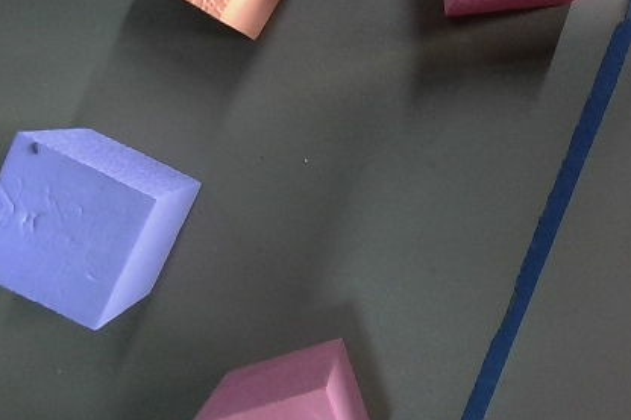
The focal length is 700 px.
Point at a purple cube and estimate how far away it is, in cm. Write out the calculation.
Pixel: (82, 220)
Edge pixels: (41, 301), (117, 143)
Span in pixels = sqrt((117 - 41)**2 + (301 - 143)**2) = 175 px
Real span ~ 7.6 cm
Depth = focal length * real span / span in pixels = 700 * 7.6 / 175 = 30.4 cm
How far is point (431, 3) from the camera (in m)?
0.33
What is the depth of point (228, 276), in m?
0.34
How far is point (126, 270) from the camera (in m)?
0.28
